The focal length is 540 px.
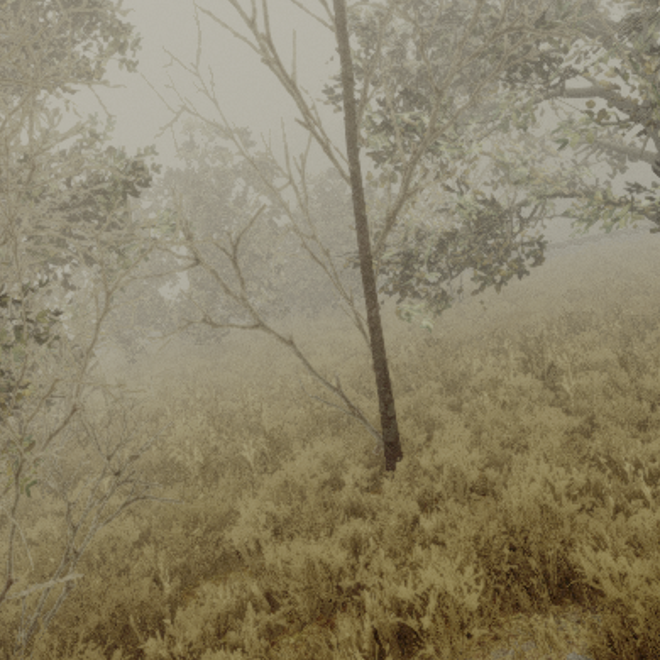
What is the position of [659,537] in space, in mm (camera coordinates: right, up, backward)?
(2678, -1648, -4621)

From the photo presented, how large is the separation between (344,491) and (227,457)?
6.98 ft

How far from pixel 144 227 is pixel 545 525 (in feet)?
22.6

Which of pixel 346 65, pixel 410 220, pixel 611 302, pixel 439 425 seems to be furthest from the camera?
pixel 611 302

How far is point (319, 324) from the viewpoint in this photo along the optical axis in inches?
753

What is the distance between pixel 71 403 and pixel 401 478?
3476 millimetres

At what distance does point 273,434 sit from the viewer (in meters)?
7.64

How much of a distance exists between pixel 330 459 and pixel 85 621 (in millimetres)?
3337

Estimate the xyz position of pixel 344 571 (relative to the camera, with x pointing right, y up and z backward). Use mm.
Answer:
(125, -1999, -4897)

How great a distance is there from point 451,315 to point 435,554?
12000 millimetres

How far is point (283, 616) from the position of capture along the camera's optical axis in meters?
4.76

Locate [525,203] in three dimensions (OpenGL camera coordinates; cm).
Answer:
(383, 251, -1032)

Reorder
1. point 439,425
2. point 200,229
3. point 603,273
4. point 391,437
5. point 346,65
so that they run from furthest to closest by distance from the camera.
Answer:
point 603,273 > point 200,229 > point 439,425 > point 391,437 > point 346,65

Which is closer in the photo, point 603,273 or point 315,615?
point 315,615

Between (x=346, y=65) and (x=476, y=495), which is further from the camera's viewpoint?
(x=346, y=65)

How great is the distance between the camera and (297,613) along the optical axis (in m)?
4.67

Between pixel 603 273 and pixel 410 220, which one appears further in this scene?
pixel 603 273

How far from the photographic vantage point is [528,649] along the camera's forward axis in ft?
13.0

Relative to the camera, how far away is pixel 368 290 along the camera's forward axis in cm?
649

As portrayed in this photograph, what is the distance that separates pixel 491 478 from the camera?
612 cm

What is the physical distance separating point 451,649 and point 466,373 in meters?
5.94

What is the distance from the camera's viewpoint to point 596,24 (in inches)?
386

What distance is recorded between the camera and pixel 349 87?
6.05 meters
